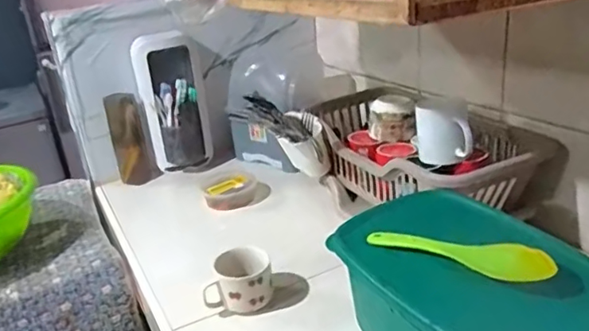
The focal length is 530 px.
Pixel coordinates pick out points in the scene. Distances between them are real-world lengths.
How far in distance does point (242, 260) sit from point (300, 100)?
28.23 inches

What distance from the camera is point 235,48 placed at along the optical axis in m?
1.34

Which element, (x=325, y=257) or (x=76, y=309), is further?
(x=325, y=257)

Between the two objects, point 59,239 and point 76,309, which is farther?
point 59,239

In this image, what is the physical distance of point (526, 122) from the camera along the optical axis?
2.962 feet

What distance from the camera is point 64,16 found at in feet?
3.75

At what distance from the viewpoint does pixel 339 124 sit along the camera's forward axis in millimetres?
1182

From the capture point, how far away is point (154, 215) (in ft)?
3.76

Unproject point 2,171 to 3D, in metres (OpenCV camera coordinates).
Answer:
(-0.590, 0.012, 1.043)

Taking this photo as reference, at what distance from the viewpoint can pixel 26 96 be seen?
2567 mm

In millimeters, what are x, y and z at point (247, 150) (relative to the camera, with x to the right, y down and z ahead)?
(-118, -36, 1318)

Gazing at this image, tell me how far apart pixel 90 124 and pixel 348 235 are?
776 millimetres

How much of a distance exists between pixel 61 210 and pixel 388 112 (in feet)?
2.41

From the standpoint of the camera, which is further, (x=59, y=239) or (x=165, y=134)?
(x=165, y=134)

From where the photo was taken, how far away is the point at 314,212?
108.8 cm

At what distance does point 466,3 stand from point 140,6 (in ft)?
2.95

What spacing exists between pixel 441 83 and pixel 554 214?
1.005 ft

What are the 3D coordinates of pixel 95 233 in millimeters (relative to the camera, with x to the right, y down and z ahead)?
(-397, 136, 1039)

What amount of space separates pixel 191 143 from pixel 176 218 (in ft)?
0.66

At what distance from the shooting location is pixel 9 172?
1033 mm

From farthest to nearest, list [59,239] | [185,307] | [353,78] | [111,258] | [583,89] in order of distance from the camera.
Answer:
1. [353,78]
2. [185,307]
3. [59,239]
4. [111,258]
5. [583,89]

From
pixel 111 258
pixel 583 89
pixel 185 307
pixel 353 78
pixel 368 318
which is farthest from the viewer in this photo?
pixel 353 78

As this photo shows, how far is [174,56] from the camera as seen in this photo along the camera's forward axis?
3.985ft
